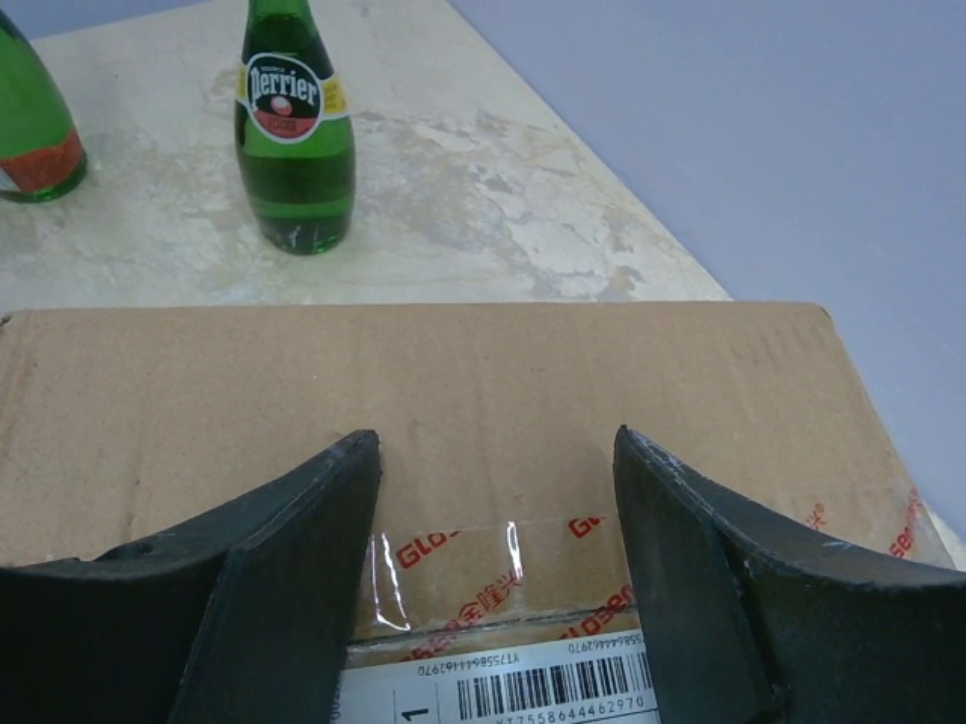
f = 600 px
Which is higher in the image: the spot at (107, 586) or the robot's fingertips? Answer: In the image, the robot's fingertips appear higher than the spot at (107, 586).
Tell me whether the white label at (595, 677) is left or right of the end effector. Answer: I'd say right.
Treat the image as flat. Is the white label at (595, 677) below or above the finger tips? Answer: The white label at (595, 677) appears below the finger tips in the image.
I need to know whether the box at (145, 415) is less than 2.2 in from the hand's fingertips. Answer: no
